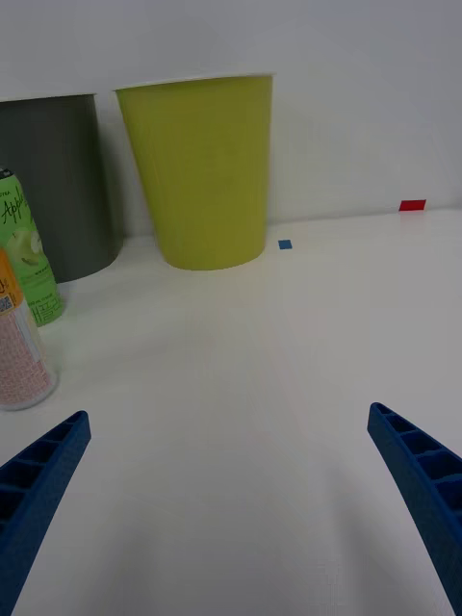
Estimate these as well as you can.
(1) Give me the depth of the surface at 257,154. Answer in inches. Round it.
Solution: 19 inches
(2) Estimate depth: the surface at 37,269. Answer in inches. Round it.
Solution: 16 inches
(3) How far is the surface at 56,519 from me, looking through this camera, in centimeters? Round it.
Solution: 23 centimeters
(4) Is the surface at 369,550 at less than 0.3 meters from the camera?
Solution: Yes
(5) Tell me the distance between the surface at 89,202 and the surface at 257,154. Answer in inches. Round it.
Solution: 9 inches
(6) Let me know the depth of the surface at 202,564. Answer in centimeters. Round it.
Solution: 20 centimeters
